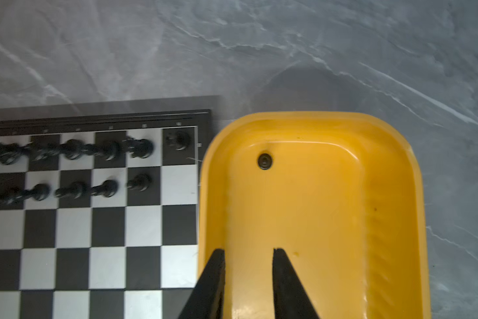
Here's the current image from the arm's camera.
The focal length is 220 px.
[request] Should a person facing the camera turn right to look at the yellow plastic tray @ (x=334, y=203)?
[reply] No.
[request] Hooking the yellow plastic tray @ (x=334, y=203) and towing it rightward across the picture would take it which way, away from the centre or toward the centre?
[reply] Away from the centre.
